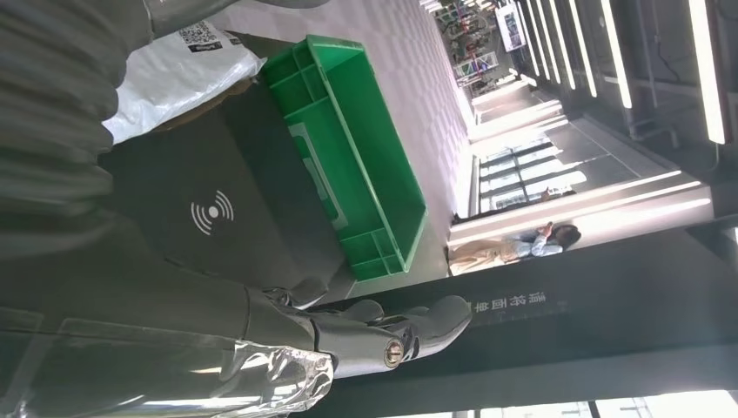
what's the gap in depth from pixel (276, 205) to the spot @ (521, 245)
(in mm) Digits only.
Answer:
3041
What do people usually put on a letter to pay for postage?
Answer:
A stamp
Estimate how far from the lens the package @ (177, 74) is. (in mm) Digits only.
Answer:
289
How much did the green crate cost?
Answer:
The photo doesn't show what the crate cost, so I can't tell.
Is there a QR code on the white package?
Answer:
Yes, there is one.
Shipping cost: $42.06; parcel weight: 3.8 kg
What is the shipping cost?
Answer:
The shipping cost is $42.06.
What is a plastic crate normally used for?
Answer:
It is used for holding and carrying items.
